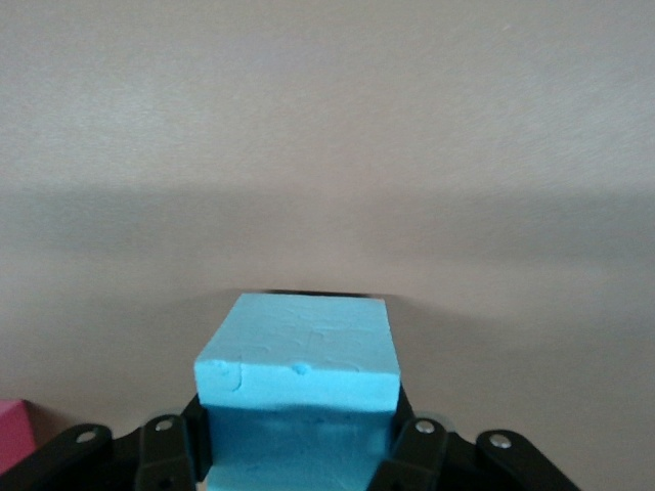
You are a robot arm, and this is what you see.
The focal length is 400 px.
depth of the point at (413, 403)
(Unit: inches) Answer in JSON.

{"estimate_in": 7.5}

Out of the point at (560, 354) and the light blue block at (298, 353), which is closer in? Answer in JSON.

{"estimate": "light blue block at (298, 353)"}

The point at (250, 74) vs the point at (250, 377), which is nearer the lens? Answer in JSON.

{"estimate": "point at (250, 377)"}

